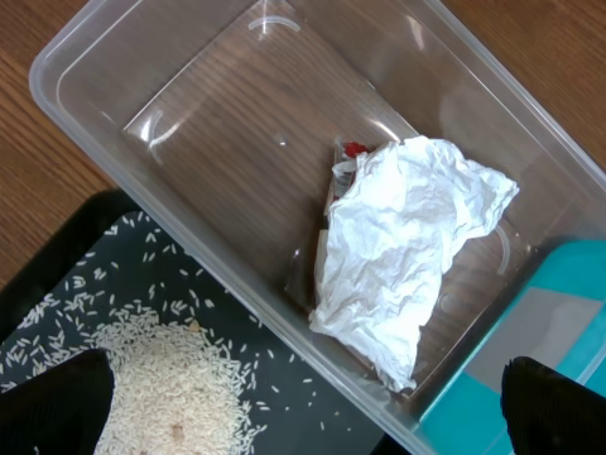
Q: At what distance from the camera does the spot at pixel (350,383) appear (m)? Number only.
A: 0.21
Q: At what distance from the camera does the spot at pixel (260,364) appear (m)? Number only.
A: 0.29
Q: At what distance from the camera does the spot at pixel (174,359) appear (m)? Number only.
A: 0.28
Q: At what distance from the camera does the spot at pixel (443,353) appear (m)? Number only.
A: 0.31
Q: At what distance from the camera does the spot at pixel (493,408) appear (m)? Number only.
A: 0.31
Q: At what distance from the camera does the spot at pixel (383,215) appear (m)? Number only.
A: 0.26
